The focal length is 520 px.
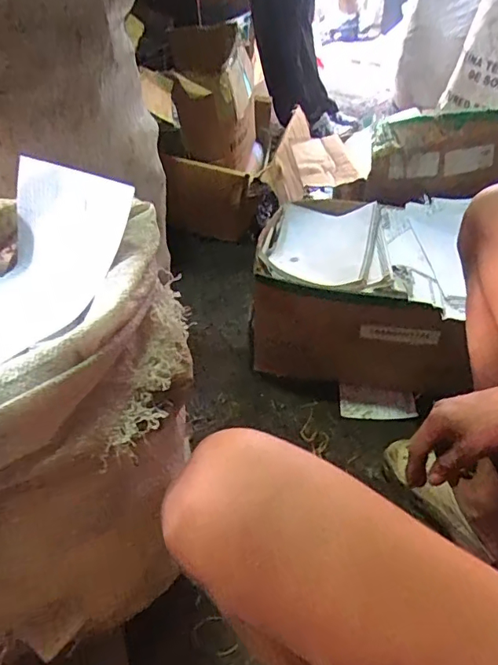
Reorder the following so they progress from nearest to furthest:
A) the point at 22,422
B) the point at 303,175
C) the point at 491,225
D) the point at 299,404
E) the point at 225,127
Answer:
the point at 22,422, the point at 491,225, the point at 299,404, the point at 303,175, the point at 225,127

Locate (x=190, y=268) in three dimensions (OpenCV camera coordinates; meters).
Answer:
(-0.142, -0.156, 1.255)

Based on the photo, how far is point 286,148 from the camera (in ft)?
4.358

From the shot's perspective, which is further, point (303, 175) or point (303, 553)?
point (303, 175)

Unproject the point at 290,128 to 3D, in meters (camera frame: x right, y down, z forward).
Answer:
(0.113, -0.557, 1.410)

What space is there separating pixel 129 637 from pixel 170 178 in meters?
0.814

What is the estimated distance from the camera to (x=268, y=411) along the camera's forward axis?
0.956 metres

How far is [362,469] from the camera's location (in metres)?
0.868

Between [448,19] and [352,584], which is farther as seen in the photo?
[448,19]

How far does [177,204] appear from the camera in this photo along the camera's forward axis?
1114mm

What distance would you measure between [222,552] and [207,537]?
0.044 feet

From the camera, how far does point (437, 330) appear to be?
85.2 centimetres

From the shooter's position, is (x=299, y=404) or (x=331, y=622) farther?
(x=299, y=404)

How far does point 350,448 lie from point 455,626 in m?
0.572

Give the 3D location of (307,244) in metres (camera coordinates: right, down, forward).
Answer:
(0.111, -0.166, 0.977)

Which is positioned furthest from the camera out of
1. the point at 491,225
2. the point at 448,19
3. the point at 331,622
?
the point at 448,19

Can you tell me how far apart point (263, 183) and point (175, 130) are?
371mm

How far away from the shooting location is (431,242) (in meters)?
0.922

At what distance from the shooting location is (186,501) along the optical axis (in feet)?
1.109

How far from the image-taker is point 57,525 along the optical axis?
1.468ft

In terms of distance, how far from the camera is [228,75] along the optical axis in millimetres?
1188

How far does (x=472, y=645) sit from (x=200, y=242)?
3.444ft

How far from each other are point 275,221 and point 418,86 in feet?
3.502
